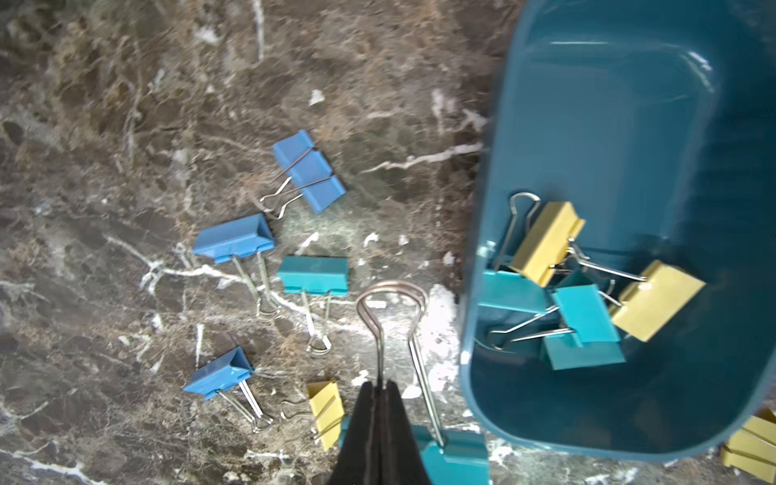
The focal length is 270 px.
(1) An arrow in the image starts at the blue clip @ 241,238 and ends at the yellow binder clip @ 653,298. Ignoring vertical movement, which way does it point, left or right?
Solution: right
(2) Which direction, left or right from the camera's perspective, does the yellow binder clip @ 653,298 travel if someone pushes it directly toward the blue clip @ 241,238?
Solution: left
